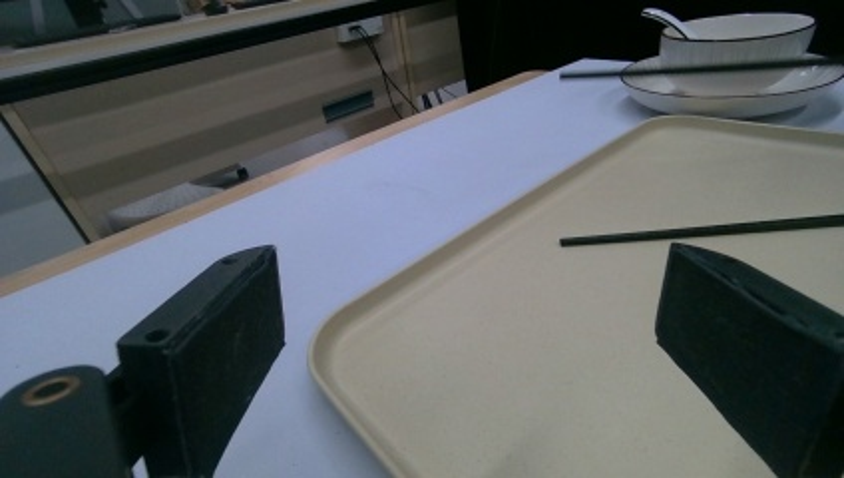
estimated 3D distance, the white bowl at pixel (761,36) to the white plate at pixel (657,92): 7.8 cm
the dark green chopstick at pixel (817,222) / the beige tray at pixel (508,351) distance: 19.5 cm
